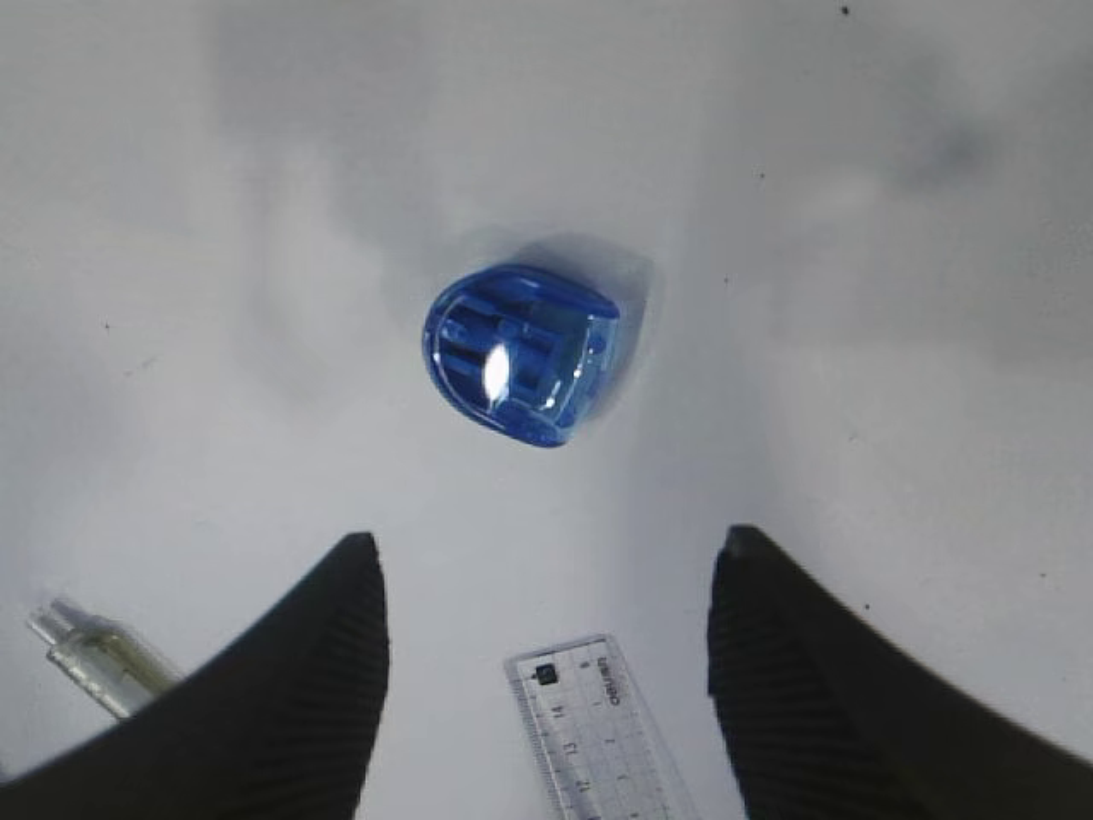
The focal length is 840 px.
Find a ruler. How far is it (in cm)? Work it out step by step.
Position in the image: (602, 752)
Edge pixels: (538, 763), (651, 720)
Apparent size = sqrt((651 - 538)**2 + (763 - 720)**2) = 121 px
True size ~ 3.3 cm
Depth = focal length * true size / apparent size = 840 * 3.3 / 121 = 22.9 cm
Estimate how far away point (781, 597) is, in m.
0.095
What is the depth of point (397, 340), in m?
0.203
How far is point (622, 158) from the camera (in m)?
0.184
